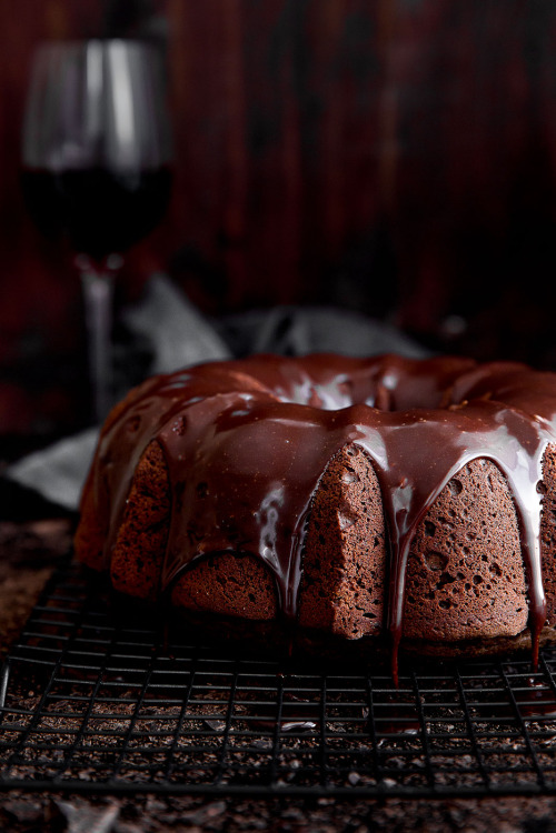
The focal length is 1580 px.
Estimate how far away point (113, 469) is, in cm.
69.1
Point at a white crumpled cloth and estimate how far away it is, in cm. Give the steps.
Pixel: (206, 344)
Opposite edges: (6, 474), (386, 324)
Apparent size = sqrt((386 - 6)^2 + (474 - 324)^2) = 409 px
Actual size ≈ 22.4 cm
Distance from the camera = focal length * actual size / apparent size = 1580 * 22.4 / 409 = 86.5 cm
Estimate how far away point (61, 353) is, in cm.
92.4
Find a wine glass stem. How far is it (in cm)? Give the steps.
Pixel: (99, 337)
Opposite edges: (97, 272), (102, 421)
Apparent size = sqrt((102 - 97)^2 + (421 - 272)^2) = 149 px
Actual size ≈ 8.2 cm
Distance from the camera = focal length * actual size / apparent size = 1580 * 8.2 / 149 = 87.0 cm
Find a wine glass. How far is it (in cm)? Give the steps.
Pixel: (98, 167)
Opposite edges: (95, 40), (98, 420)
Apparent size = sqrt((98 - 95)^2 + (420 - 40)^2) = 380 px
Actual size ≈ 18.9 cm
Distance from the camera = focal length * actual size / apparent size = 1580 * 18.9 / 380 = 78.6 cm
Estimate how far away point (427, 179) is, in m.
0.91
